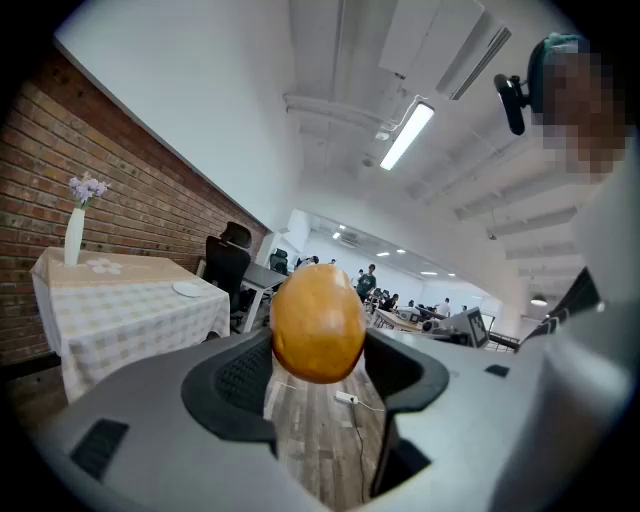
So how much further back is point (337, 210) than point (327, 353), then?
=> 3.12m
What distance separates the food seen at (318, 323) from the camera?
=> 0.07m
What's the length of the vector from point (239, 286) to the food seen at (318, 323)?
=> 1.49m
